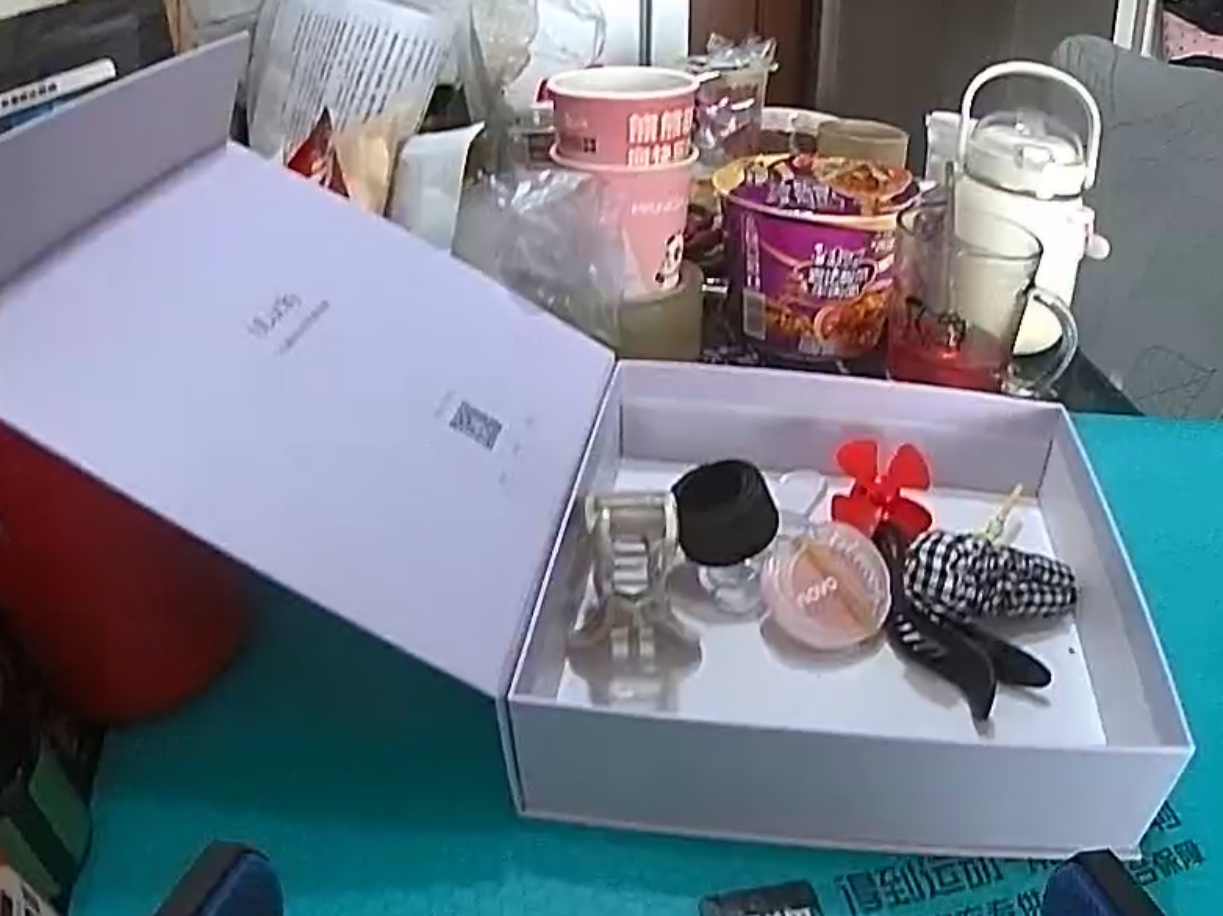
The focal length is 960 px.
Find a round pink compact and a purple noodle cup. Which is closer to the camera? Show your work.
Round pink compact: at (826, 591), depth ≈ 37.9 cm
Purple noodle cup: at (815, 263), depth ≈ 55.1 cm
Depths: 37.9 < 55.1
Answer: round pink compact
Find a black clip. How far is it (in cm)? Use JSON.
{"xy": [971, 657], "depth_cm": 35.4}
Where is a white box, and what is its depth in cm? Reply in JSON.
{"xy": [854, 771], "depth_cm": 28.8}
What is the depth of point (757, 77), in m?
0.80
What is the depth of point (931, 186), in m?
0.57
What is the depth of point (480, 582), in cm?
30.9
